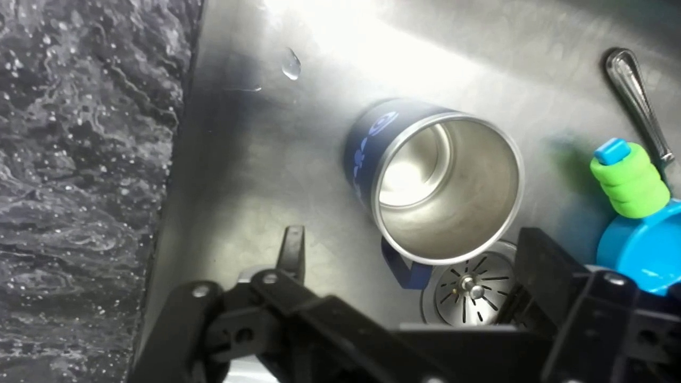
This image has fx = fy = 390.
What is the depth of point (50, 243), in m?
0.154
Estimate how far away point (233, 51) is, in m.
0.263
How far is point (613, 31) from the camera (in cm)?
29.6
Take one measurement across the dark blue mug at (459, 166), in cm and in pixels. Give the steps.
Real size ≈ 8.4 cm
Edges: (369, 212), (511, 140)
Size in pixels = sqrt((511 - 369)^2 + (212 - 140)^2) = 159 px
